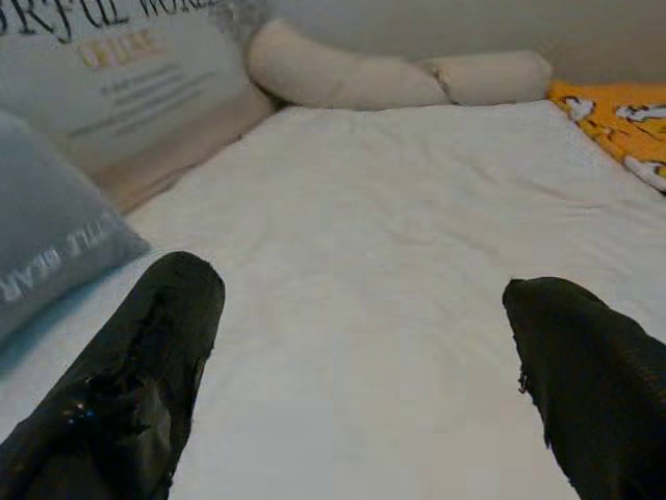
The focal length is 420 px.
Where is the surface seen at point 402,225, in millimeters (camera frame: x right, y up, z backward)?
(94, 28, -569)

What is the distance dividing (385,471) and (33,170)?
1.416 feet

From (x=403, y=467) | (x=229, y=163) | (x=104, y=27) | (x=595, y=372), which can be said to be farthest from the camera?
(x=229, y=163)

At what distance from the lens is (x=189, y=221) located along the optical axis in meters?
0.625

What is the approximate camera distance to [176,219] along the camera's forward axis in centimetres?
63.1

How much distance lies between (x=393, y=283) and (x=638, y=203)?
0.377m

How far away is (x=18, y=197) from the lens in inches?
15.92

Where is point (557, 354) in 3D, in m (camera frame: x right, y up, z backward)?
(0.044, -0.021, -0.082)

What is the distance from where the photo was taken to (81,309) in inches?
18.04

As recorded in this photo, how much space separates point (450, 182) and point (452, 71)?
20.08 inches

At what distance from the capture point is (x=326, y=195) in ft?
2.177

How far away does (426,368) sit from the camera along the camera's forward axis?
360 millimetres

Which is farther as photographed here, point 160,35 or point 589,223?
point 160,35

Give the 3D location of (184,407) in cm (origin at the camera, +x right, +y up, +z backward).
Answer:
(-2.5, -2.8, -7.3)

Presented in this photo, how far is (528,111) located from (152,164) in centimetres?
78.5

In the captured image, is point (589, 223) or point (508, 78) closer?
point (589, 223)

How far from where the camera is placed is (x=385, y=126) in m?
0.924

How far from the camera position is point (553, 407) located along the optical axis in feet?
0.269

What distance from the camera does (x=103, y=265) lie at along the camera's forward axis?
0.484 meters

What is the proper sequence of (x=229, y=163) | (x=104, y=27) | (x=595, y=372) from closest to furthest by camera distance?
(x=595, y=372), (x=104, y=27), (x=229, y=163)

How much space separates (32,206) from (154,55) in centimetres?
45.1

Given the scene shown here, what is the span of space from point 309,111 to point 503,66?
48.3 cm

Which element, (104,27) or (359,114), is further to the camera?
(359,114)
